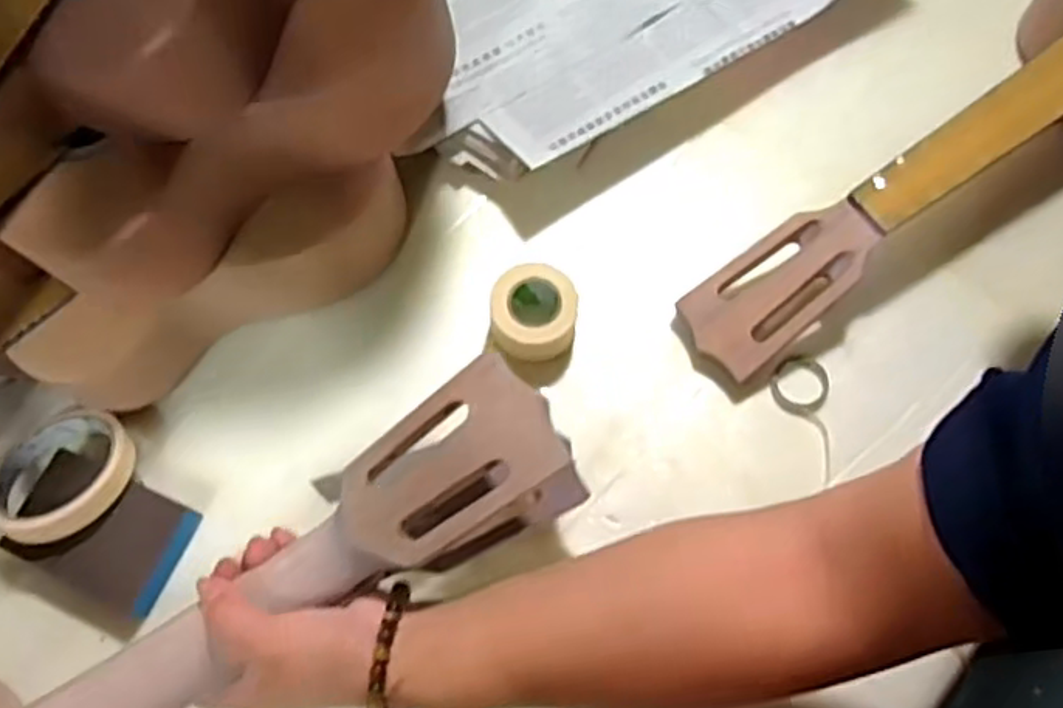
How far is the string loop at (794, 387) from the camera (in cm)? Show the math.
Endpoints: (803, 353), (803, 419)
True size ≈ 4.1 cm
Size in pixels = 419 - 353 = 66 px
Focal length ≈ 900 px
Depth = focal length * true size / size in pixels = 900 * 4.1 / 66 = 55.9 cm
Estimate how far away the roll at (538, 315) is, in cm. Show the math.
Endpoints: (533, 263), (533, 368)
True size ≈ 6.7 cm
Size in pixels = 368 - 263 = 105 px
Depth = focal length * true size / size in pixels = 900 * 6.7 / 105 = 57.4 cm
